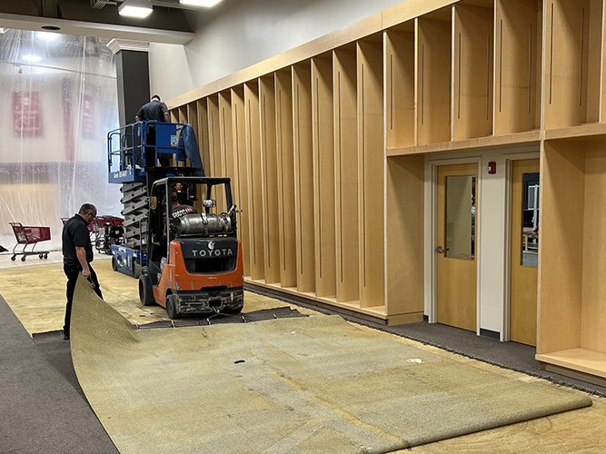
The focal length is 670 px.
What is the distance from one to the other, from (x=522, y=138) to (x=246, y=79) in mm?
6463

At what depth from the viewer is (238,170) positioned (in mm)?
12570

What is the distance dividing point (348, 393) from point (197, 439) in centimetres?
144

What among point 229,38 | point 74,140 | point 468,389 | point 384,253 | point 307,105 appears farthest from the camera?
point 74,140

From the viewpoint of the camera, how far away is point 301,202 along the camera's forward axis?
10411 mm

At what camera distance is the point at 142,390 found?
5697mm

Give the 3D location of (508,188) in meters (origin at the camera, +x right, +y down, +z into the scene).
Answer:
(2.26, -0.42, 7.31)

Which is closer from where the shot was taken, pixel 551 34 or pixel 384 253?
pixel 551 34

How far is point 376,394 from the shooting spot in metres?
5.40

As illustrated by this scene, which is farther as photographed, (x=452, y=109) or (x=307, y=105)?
(x=307, y=105)

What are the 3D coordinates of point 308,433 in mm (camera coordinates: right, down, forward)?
(38, 1427, 4538)

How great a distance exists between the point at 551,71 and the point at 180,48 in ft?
41.8

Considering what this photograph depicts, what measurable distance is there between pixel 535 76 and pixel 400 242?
101 inches

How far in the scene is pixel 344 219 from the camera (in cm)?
930

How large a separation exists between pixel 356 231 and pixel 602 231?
380 centimetres

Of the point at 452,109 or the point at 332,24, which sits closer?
the point at 452,109

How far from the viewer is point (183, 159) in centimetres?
1140

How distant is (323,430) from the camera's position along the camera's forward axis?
15.1ft

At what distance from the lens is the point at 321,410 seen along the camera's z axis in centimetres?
501

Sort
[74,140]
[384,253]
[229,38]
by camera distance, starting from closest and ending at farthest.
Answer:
[384,253], [229,38], [74,140]

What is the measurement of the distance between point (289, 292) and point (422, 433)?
20.9 ft

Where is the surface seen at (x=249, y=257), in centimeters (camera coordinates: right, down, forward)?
(-99, 57, 1242)

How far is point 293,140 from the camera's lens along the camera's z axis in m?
10.5
